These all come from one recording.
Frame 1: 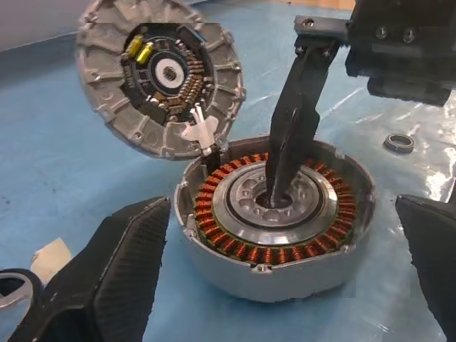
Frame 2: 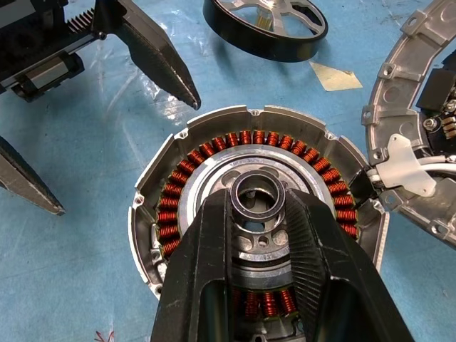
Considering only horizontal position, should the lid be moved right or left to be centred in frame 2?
left

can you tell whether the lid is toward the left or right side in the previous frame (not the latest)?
left

